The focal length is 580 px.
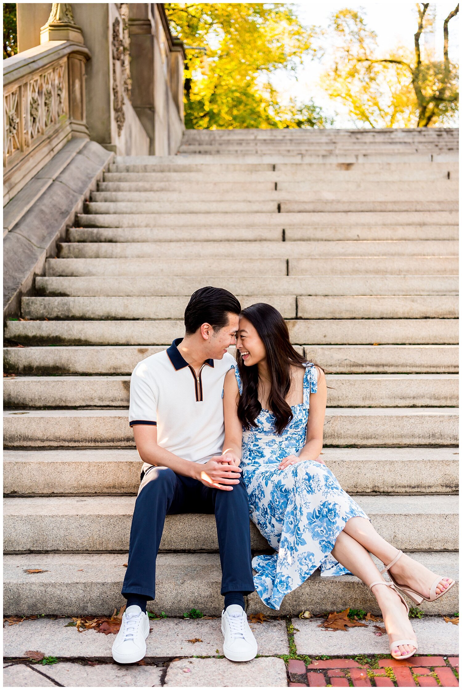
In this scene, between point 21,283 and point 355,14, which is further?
point 355,14

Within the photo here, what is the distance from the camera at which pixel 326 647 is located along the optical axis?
238 centimetres

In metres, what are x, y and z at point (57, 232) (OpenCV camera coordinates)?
(-1.65, -1.07, 5.56)

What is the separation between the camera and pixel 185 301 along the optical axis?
15.3 ft

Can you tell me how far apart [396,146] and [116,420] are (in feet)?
38.7

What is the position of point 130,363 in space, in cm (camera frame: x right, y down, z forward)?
(-72, 13, 417)

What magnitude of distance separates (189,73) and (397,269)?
1900cm

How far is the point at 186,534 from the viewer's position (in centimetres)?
296

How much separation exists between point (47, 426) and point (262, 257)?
2.65 metres

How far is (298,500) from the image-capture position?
263 centimetres

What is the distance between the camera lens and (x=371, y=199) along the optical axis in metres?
6.51

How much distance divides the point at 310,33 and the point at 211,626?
86.0 ft

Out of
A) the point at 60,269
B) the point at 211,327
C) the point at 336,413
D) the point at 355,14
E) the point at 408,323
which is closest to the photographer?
the point at 211,327

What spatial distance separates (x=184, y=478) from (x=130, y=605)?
2.04ft

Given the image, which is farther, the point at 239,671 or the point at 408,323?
the point at 408,323

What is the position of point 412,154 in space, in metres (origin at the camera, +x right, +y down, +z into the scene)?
(3.70, -3.87, 11.95)

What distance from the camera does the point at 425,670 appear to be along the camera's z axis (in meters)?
2.22

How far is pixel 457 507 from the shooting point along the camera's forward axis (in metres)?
3.07

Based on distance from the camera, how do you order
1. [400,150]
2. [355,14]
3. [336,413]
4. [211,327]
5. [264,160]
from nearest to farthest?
[211,327] → [336,413] → [264,160] → [400,150] → [355,14]

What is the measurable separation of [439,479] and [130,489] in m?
1.75

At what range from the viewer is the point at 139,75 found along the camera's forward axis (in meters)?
12.3

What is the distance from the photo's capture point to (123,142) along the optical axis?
9398 millimetres

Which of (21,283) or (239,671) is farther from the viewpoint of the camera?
(21,283)
